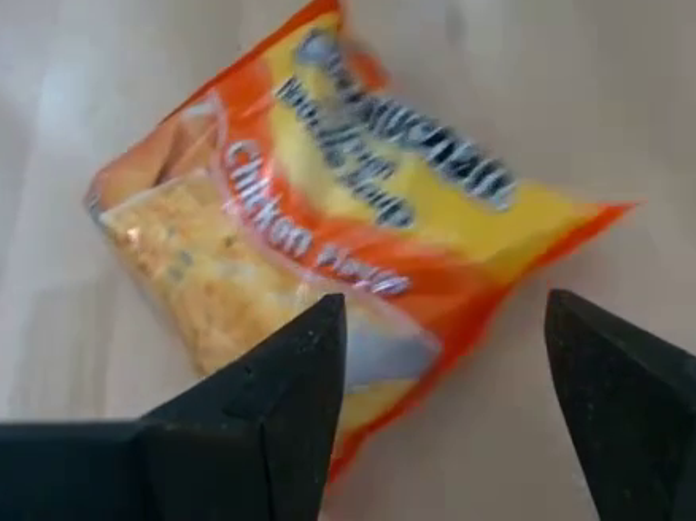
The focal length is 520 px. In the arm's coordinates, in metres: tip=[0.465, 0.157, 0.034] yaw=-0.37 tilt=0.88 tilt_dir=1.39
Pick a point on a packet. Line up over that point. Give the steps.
Packet: at (339, 219)
Where the gripper would land: (452, 340)
Gap right in the image: about -0.027 m
Gap up in the image: about 0.030 m
Image right, in the arm's axes = (cos(yaw), sin(yaw)) = (cos(-0.37), sin(-0.37)) = (0.932, -0.362)
Image up, in the arm's axes = (-sin(yaw), cos(yaw)) = (0.362, 0.932)
Move = gap right * image right + gap up * image up = -0.027 * (0.932, -0.362) + 0.030 * (0.362, 0.932) = (-0.014, 0.038) m
New position = tip + move = (0.465, 0.157) + (-0.014, 0.038) = (0.451, 0.195) m
Length of the move = sqrt((-0.014)^2 + 0.038^2) = 0.040 m
Lined up already (within 0.02 m)? 0.040 >= 0.02, so no
